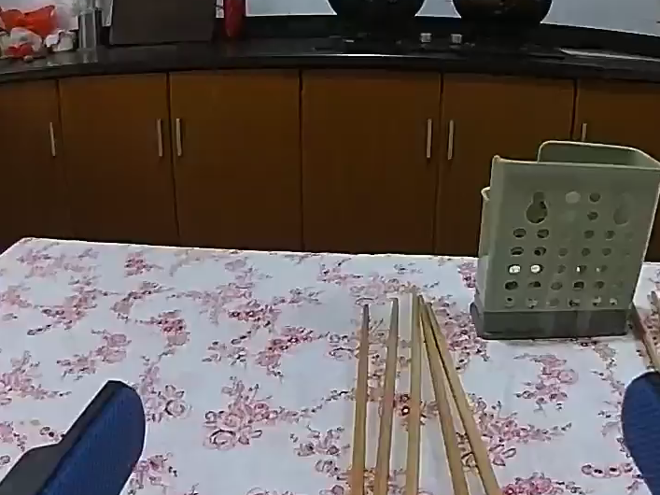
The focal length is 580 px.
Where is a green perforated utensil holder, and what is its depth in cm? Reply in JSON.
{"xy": [564, 223], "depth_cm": 40.4}
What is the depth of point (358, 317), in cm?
46.3
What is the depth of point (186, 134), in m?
1.557
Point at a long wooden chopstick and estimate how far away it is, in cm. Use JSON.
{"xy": [434, 333], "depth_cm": 43.5}
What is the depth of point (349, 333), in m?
0.439
